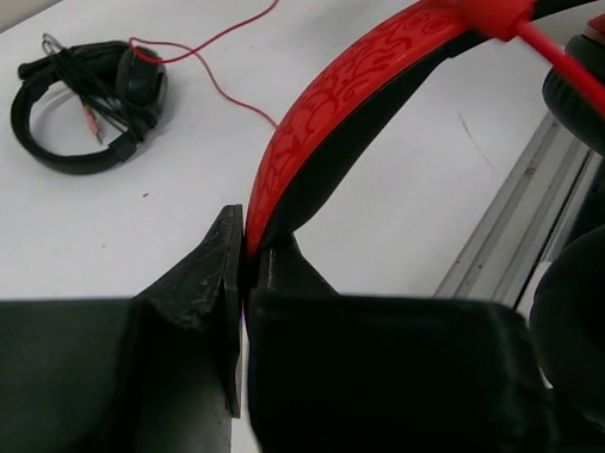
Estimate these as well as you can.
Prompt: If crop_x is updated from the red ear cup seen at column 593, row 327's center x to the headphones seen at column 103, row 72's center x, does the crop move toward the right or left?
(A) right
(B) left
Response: B

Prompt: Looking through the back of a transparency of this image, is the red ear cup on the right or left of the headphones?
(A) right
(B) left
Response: B

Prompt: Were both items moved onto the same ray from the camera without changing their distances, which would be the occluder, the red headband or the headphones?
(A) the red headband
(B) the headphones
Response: A

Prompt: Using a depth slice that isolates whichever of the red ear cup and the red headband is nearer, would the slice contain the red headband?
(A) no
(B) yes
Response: B

